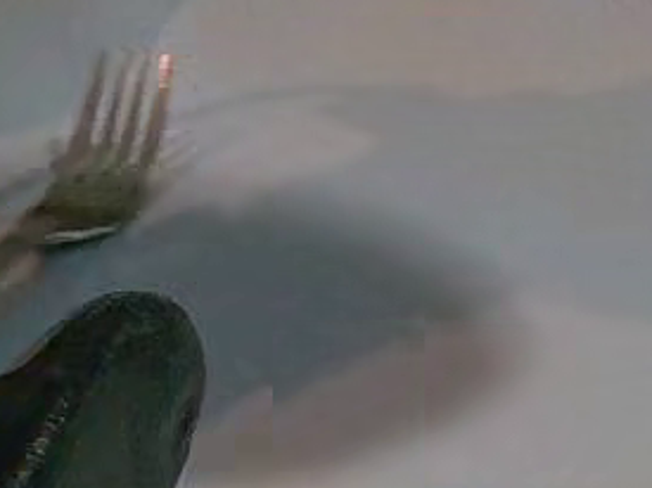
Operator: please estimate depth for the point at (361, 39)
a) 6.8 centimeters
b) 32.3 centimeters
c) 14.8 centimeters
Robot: b) 32.3 centimeters
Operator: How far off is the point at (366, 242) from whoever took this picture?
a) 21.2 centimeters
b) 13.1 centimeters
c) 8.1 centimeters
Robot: a) 21.2 centimeters
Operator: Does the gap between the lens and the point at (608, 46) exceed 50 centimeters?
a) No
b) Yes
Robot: a) No
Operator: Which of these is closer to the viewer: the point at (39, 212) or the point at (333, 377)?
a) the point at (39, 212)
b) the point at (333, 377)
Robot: b) the point at (333, 377)
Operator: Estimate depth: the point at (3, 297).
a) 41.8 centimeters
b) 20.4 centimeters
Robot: b) 20.4 centimeters
